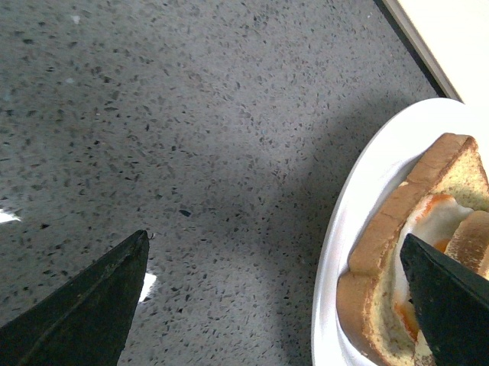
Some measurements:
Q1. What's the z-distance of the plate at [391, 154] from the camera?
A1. 6.6 inches

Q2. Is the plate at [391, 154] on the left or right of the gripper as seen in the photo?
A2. right

